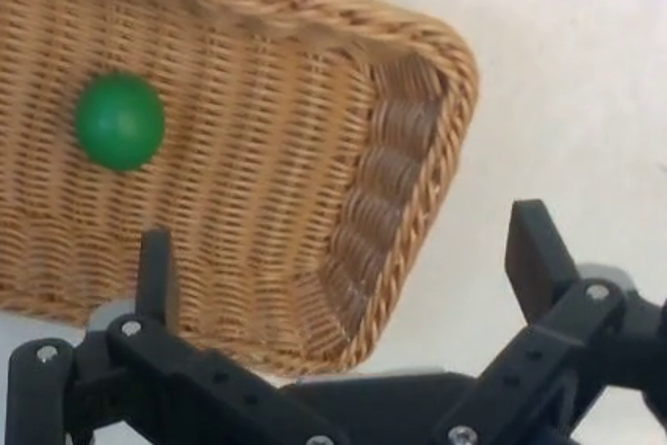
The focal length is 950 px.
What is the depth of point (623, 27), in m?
0.452
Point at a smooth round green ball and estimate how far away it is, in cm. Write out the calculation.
Location: (121, 112)
Edge pixels: (120, 74), (120, 170)
Apparent span = 170 - 74 = 96 px
True span ≈ 4.4 cm
Depth = focal length × true span / apparent span = 950 × 4.4 / 96 = 43.5 cm
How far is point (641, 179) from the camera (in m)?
0.502
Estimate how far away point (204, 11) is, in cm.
43.5
